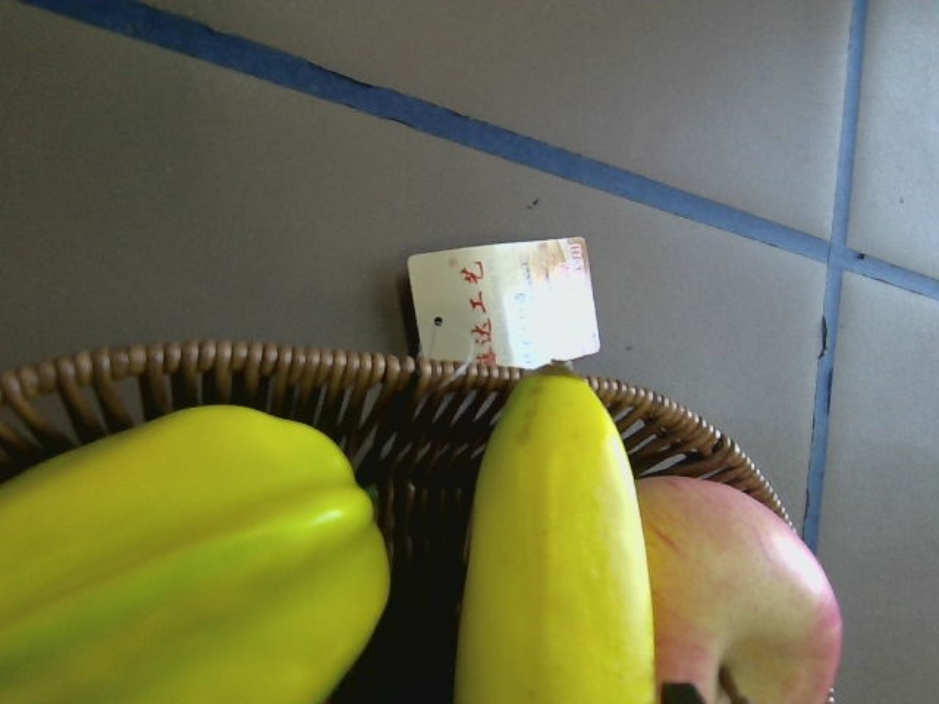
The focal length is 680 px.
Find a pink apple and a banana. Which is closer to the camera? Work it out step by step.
Pink apple: at (744, 607), depth ≈ 16.0 cm
Banana: at (555, 616), depth ≈ 12.1 cm
Depths: 12.1 < 16.0
Answer: banana
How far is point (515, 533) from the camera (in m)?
0.131
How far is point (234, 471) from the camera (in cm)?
12.3
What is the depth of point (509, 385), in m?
0.179
